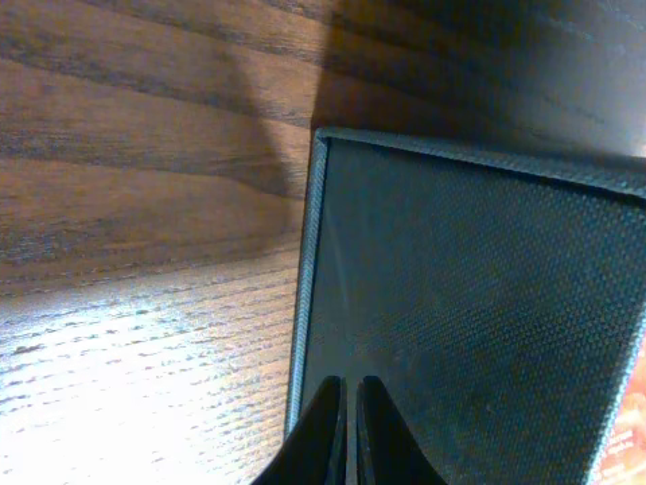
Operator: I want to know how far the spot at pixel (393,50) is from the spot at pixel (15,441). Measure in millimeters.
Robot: 128 mm
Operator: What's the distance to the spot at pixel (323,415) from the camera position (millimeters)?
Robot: 73 mm
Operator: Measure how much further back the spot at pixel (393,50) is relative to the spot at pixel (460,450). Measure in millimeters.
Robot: 38 mm
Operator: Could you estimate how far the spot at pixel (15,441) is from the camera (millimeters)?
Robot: 95 mm
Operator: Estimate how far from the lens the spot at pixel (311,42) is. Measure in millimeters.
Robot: 104 mm
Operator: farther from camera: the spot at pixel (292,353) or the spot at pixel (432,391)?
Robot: the spot at pixel (292,353)
